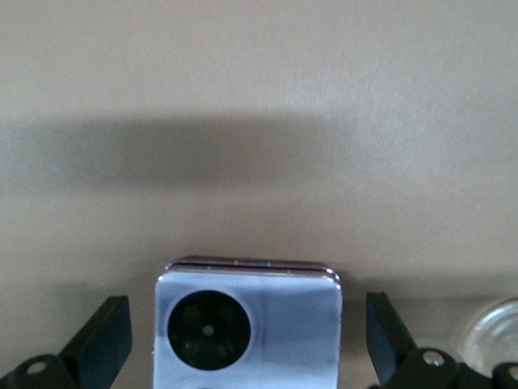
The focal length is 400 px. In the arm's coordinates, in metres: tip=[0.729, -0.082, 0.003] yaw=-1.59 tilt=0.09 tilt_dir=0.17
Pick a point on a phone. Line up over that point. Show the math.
Phone: pixel (248, 329)
Where the gripper would land: (248, 301)
Gap right in the picture ≈ 0.000 m
Gap up in the picture ≈ -0.010 m
Picture right, in the arm's axes = (cos(yaw), sin(yaw)) = (cos(-1.59), sin(-1.59)) = (-0.019, -1.000)
Picture up, in the arm's axes = (-sin(yaw), cos(yaw)) = (1.000, -0.019)
Move = gap right * picture right + gap up * picture up = 0.000 * (-0.019, -1.000) + (-0.010) * (1.000, -0.019) = (-0.010, 0.000) m
New position = tip + move = (0.729, -0.082) + (-0.010, 0.000) = (0.719, -0.082) m
Length of the move = sqrt((-0.010)^2 + 0.000^2) = 0.010 m
Lined up to begin with (within 0.02 m)? 0.010 < 0.02, so yes
